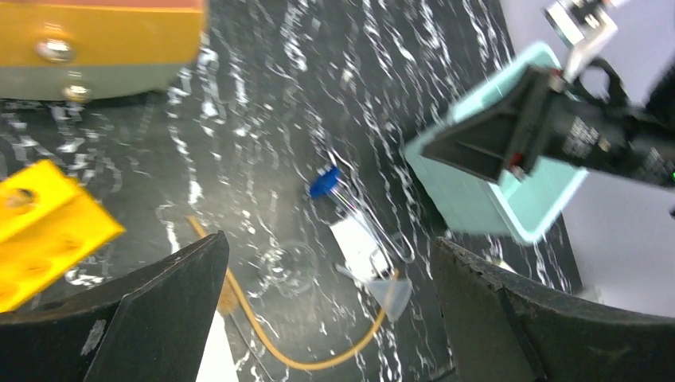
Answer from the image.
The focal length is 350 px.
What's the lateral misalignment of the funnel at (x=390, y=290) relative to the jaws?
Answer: 8.6 centimetres to the right
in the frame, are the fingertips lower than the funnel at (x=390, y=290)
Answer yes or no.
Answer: no
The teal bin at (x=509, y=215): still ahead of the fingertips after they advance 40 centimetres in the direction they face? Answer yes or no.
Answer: no
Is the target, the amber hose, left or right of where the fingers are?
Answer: left
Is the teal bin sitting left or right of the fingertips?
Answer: right
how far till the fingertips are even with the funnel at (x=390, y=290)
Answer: 12.4 centimetres
